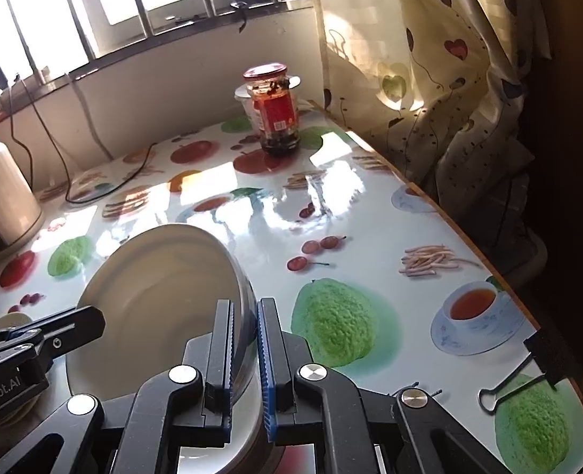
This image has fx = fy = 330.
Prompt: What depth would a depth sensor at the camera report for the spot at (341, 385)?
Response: It's 3.0 inches away.

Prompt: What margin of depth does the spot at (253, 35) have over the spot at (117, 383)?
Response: Roughly 17.8 inches.

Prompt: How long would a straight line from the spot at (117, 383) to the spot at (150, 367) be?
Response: The distance is about 0.8 inches.

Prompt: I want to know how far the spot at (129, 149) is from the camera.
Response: Depth: 26.1 inches.

